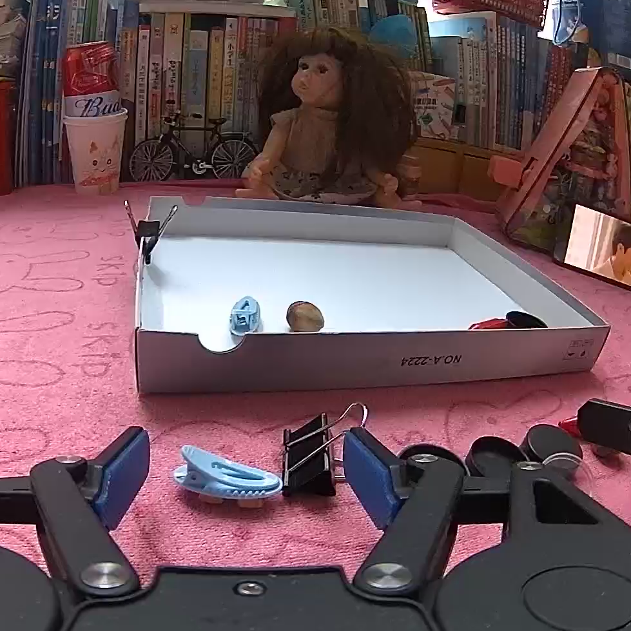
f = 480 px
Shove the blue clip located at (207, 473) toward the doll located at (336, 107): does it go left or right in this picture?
right
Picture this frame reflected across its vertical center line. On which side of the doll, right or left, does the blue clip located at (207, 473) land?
right
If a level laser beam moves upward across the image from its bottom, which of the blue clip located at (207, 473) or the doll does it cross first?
the blue clip
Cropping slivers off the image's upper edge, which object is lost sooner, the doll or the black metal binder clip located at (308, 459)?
the doll
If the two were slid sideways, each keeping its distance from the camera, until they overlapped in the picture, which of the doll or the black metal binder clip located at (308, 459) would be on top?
the black metal binder clip
